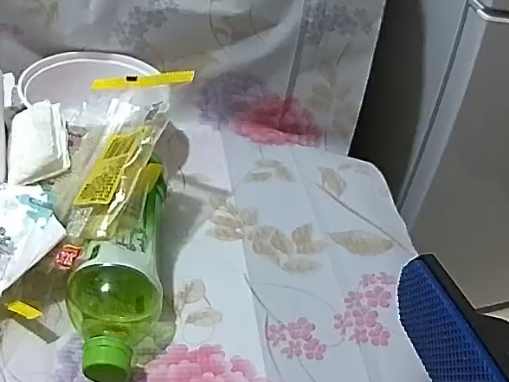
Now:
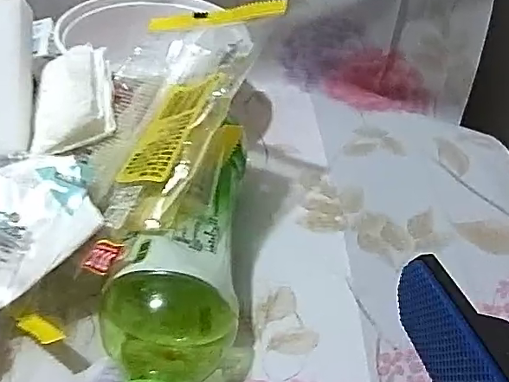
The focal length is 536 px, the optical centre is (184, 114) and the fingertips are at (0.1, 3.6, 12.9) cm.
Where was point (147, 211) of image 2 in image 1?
[97, 225]
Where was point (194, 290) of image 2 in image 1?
[132, 279]
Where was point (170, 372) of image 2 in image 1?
[116, 337]
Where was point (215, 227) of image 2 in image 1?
[144, 235]
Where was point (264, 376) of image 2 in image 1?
[183, 341]
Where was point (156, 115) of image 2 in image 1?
[100, 156]
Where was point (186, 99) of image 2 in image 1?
[122, 144]
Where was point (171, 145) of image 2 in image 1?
[112, 178]
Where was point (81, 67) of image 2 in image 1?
[43, 119]
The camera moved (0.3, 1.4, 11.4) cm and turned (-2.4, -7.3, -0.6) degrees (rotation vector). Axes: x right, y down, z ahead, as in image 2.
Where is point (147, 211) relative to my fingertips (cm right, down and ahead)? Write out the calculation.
In image 1: (97, 225)
Lens distortion: too large to triangulate
Depth by eye ≈ 24.6 cm
Right of the camera = (x - centre x) · depth / focal length = (147 - 184) · 24.6 / 536 = -1.7 cm
Down from the camera = (y - centre y) · depth / focal length = (211 - 114) · 24.6 / 536 = 4.5 cm
From the fingertips = (right, down, depth) - fingertips = (-1.7, 4.5, 24.6) - (0.1, 3.6, 12.9) = (-1.8, 0.9, 11.7) cm
Between the fingers? no
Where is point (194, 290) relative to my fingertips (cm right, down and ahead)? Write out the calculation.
In image 1: (132, 279)
Lens distortion: small
With the camera's turn undone = (132, 279) rotated by (2.4, 7.3, 0.6) degrees = (199, 254)
Shift in y = 254 - 290 = -36 px
Pixels from centre = 254 - 114 = 140 px
Depth = (focal length · move down - pixels from centre · move ahead) / shift = (536 · 1.4 - 140 · 11.4) / (-36) = (750.4 - 1596) / (-36) = -845.6 / (-36) = 23.5 cm
Right of the camera ≈ 0.5 cm
Down from the camera ≈ 8.0 cm
From the fingertips = (right, down, depth) - fingertips = (0.5, 8.0, 23.5) - (0.1, 3.6, 12.9) = (0.4, 4.4, 10.6) cm
Between the fingers? no
